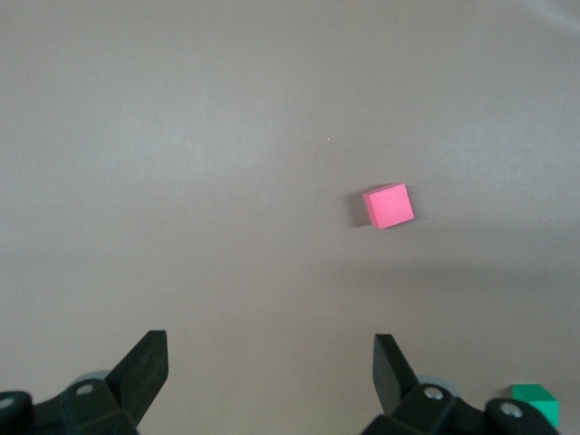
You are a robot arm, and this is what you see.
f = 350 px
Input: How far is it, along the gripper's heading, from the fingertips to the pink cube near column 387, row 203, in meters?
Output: 0.410 m.
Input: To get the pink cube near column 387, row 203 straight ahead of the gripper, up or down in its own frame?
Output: It's up.
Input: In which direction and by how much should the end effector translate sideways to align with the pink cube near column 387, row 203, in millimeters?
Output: 162 mm right or so.
